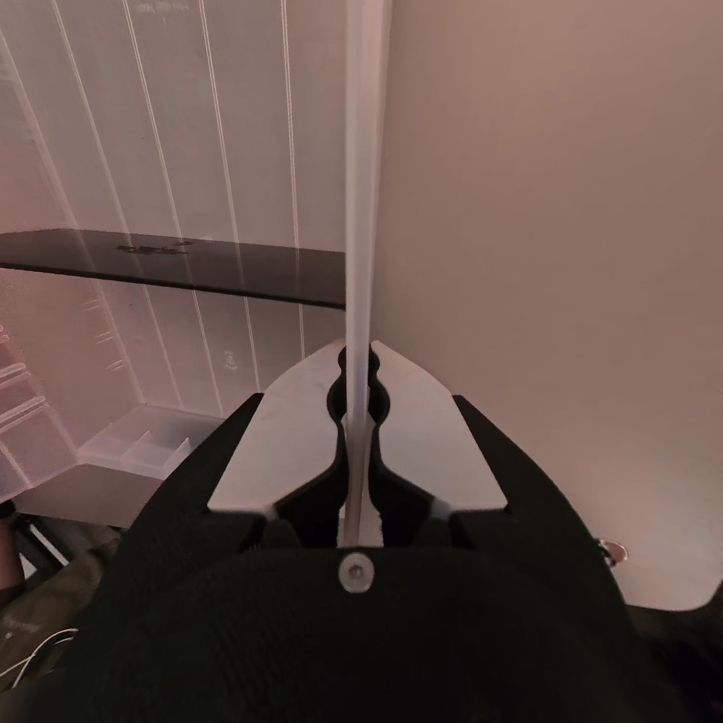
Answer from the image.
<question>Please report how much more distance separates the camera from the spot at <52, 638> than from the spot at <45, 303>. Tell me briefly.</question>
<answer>Depth difference is 8.2 inches.</answer>
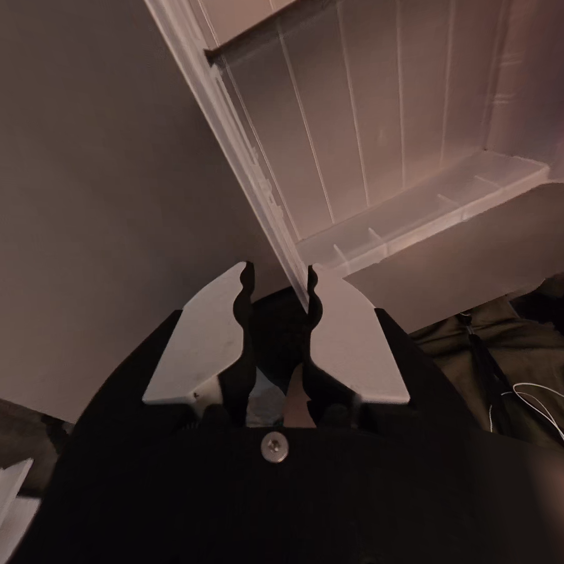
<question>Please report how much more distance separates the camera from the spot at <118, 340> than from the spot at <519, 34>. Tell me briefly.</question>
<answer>Depth difference is 3.3 inches.</answer>
